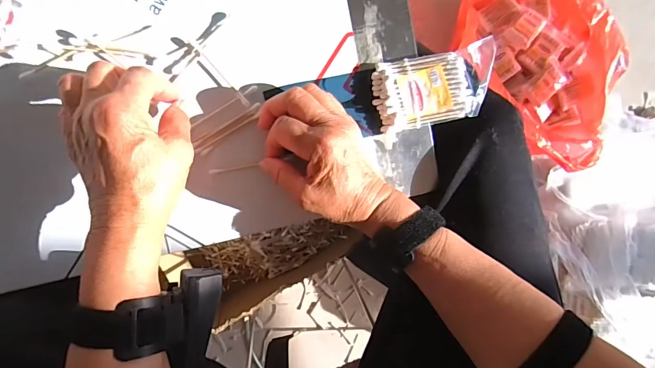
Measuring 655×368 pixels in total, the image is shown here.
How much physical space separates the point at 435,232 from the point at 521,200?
105 millimetres

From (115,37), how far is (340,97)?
0.194m

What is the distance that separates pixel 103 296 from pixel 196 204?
118 millimetres

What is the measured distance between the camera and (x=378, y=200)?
0.311 metres

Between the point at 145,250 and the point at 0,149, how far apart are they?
17.7cm

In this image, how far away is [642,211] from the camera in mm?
734

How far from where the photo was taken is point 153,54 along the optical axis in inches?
12.50

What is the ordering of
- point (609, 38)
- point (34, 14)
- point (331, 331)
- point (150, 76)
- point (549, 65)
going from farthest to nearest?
1. point (331, 331)
2. point (549, 65)
3. point (609, 38)
4. point (34, 14)
5. point (150, 76)

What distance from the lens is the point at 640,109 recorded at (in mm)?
881

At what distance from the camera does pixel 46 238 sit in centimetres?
32.8

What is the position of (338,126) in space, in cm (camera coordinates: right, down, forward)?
(0.9, -4.6, 29.7)

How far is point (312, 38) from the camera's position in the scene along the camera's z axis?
340mm

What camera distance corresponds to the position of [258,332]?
2.671ft

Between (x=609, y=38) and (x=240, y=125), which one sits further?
(x=609, y=38)

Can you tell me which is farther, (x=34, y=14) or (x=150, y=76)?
(x=34, y=14)

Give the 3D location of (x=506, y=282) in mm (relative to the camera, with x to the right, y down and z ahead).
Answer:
(132, 72, 277)

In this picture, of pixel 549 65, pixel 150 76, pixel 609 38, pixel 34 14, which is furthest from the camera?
pixel 549 65

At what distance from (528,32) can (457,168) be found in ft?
1.726

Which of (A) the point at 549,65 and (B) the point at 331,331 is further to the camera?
(B) the point at 331,331

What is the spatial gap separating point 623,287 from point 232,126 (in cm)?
67.2

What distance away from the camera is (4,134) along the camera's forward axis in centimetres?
31.5

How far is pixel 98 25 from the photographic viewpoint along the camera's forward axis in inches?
12.27

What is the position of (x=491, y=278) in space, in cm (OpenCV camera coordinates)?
(12.1, 7.0, 27.9)
